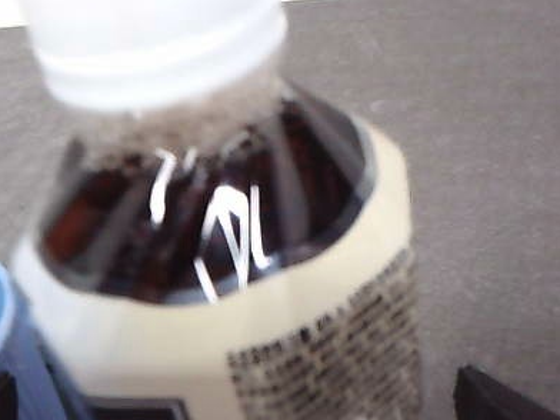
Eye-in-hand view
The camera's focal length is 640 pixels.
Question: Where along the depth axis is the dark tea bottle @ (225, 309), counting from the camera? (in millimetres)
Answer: 82 mm

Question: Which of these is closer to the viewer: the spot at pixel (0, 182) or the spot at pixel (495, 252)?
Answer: the spot at pixel (495, 252)

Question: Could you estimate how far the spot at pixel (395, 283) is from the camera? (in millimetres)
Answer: 98 mm

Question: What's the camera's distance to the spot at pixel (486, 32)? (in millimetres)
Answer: 494 mm

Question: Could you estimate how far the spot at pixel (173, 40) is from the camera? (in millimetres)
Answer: 85 mm

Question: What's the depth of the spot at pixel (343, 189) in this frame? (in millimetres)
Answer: 91 mm

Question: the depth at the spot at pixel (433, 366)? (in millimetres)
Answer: 269 mm

